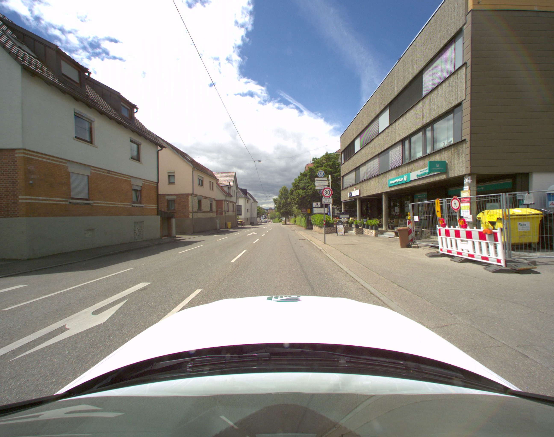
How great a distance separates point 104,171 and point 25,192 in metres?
3.96

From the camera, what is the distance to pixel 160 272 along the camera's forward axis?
6.03 metres

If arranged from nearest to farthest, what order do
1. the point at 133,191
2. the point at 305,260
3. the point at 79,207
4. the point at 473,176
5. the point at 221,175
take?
the point at 305,260 < the point at 473,176 < the point at 79,207 < the point at 133,191 < the point at 221,175

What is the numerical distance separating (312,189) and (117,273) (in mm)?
23075

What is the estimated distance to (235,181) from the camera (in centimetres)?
4453

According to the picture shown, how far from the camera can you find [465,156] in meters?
8.46

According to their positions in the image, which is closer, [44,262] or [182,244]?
[44,262]

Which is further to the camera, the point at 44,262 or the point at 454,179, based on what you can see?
the point at 454,179

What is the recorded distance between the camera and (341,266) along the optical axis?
21.3 feet

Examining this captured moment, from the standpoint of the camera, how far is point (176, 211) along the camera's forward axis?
76.4ft

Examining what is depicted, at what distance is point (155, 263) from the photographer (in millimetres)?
7486

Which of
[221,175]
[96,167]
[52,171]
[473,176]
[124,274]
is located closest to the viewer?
[124,274]

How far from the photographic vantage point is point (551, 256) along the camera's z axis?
566 cm

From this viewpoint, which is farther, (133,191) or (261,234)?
(261,234)

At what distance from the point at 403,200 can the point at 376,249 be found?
14212 millimetres

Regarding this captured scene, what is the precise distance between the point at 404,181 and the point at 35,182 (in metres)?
18.0

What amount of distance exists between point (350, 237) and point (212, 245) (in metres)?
9.52

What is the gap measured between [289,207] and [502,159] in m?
50.4

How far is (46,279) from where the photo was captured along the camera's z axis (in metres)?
5.75

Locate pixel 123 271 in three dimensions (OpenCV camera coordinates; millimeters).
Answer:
(-4907, 1662, 6465)

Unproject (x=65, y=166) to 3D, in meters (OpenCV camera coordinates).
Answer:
(-10.09, -2.34, 9.70)

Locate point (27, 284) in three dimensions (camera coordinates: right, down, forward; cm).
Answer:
(-647, 169, 529)

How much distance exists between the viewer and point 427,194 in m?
13.9
